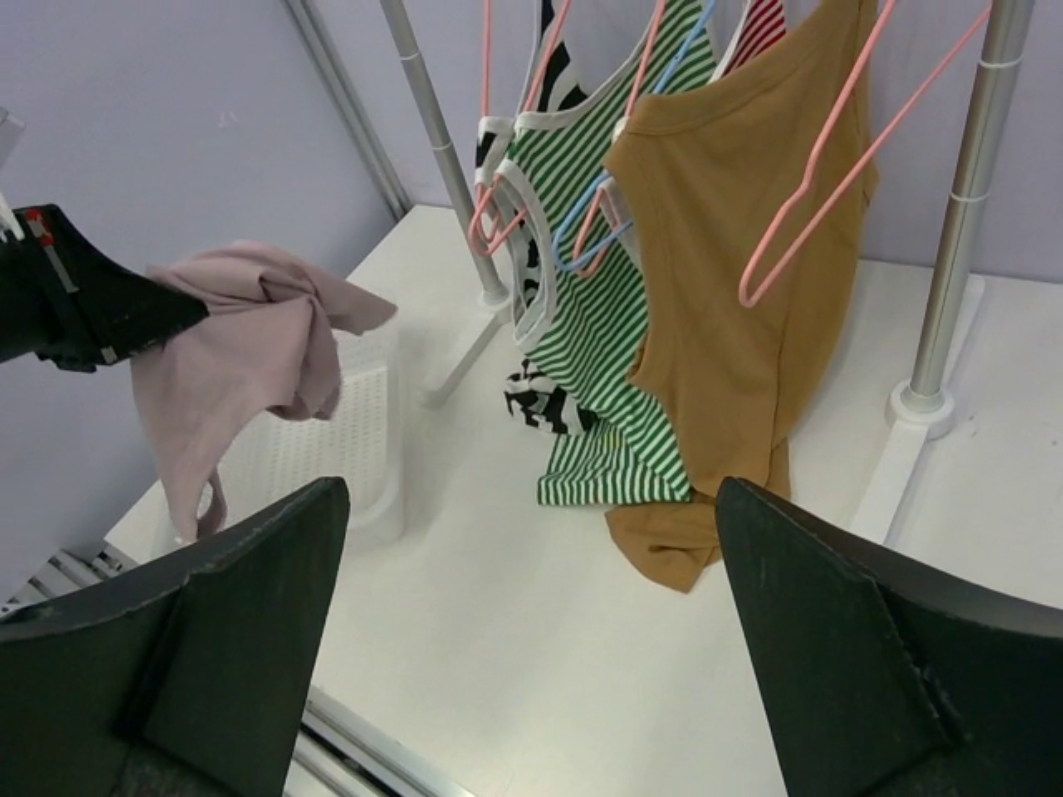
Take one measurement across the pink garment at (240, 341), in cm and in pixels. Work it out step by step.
Physical span ≈ 19.2 cm
Endpoints: (159, 474), (293, 256)
Span in the image = √((293 - 159)² + (474 - 256)²) = 256 px
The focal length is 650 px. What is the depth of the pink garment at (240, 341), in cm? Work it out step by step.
Distance from the camera = focal length · physical span / span in the image = 650 · 19.2 / 256 = 48.8 cm
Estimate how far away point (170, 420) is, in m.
0.469
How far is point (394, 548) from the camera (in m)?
0.696
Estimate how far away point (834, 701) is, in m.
0.092
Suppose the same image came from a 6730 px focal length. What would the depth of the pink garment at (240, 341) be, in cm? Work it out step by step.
Distance from the camera = focal length · physical span / span in the image = 6730 · 19.2 / 256 = 504.8 cm
